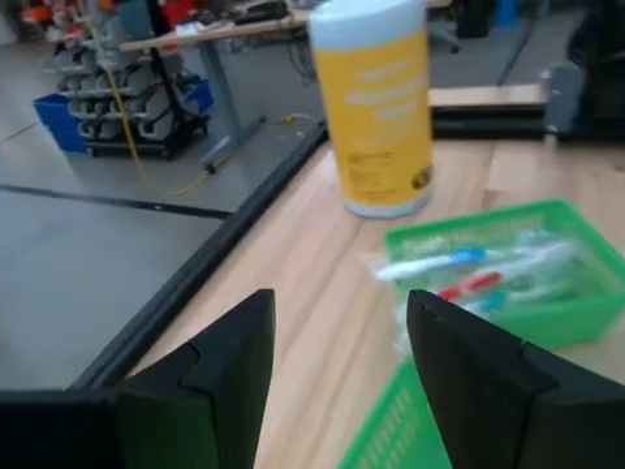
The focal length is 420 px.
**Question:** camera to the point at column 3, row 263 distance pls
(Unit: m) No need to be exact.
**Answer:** 2.27 metres

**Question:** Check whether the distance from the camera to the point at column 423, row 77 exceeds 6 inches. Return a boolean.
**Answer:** True

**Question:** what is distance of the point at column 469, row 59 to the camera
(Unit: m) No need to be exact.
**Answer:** 3.13 metres

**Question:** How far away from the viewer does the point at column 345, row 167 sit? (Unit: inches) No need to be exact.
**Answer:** 18 inches

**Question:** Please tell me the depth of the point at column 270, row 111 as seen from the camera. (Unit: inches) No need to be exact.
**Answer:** 125 inches

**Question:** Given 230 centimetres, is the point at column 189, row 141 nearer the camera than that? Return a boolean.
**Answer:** False

